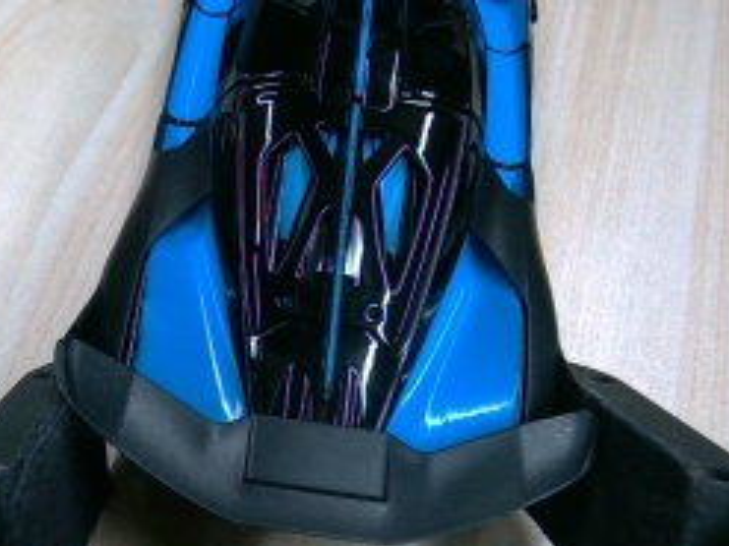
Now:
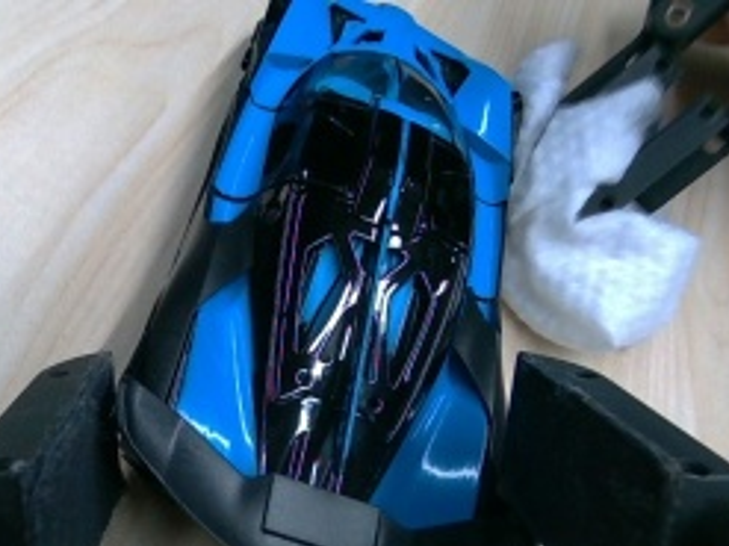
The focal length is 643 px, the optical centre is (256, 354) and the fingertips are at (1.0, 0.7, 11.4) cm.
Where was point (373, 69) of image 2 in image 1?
out of view
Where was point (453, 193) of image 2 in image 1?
[442, 48]
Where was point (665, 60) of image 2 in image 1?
out of view
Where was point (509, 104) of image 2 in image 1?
out of view
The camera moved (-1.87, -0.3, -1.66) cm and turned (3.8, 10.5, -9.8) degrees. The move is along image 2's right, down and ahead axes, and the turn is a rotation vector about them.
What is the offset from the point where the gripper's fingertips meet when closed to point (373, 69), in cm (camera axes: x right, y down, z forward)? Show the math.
In image 1: out of view, so can't triangulate
Depth by eye ≈ 11.6 cm
Right of the camera = (x - centre x) * depth / focal length = (373 - 256) * 11.6 / 643 = 2.1 cm
Down from the camera = (y - centre y) * depth / focal length = (69 - 354) * 11.6 / 643 = -5.1 cm
Offset = (right, down, depth) - fingertips = (2.1, -5.1, 11.6) - (1.0, 0.7, 11.4) = (1.1, -5.8, 0.2) cm
If I closed now, would that point be between the fingertips? no
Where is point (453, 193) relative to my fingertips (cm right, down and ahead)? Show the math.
In image 1: (442, 48)
Lens distortion: small
Without the rotation = (442, 48) rotated by (-3.8, -10.5, 9.8) degrees = (359, 133)
Disparity in x = 359 - 453 = -94 px
Pixels from centre = 359 - 256 = 103 px
Depth = (focal length * move right - pixels from centre * move ahead) / disparity = (643 * (-1.87) - 103 * (-1.66)) / (-94) = (-1202.41 - (-170.98)) / (-94) = -1031.43 / (-94) = 11.0 cm
Right of the camera = (x - centre x) * depth / focal length = (453 - 256) * 11.0 / 643 = 3.4 cm
Down from the camera = (y - centre y) * depth / focal length = (193 - 354) * 11.0 / 643 = -2.8 cm
Offset = (right, down, depth) - fingertips = (3.4, -2.8, 11.0) - (1.0, 0.7, 11.4) = (2.4, -3.5, -0.4) cm
If I closed now, would that point be between the fingertips? no
